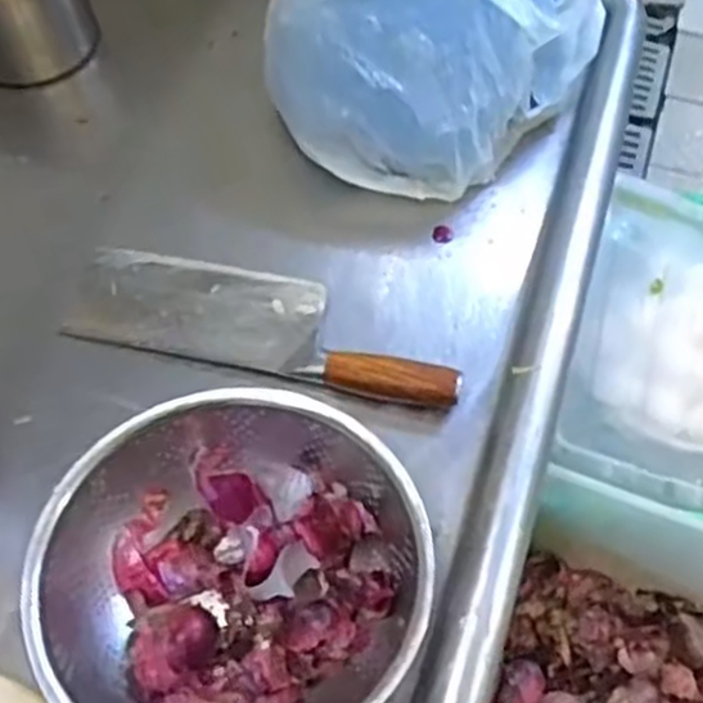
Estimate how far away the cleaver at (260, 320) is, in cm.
67.4
